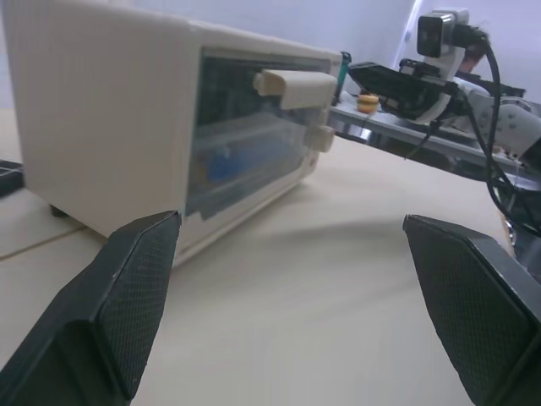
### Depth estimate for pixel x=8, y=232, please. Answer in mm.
About 263 mm

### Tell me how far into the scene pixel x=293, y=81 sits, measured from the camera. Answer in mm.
About 248 mm

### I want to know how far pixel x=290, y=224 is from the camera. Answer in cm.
About 36 cm

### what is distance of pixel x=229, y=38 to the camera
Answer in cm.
About 19 cm

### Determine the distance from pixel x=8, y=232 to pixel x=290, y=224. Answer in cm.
About 25 cm

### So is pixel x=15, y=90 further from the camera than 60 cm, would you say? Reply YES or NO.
NO

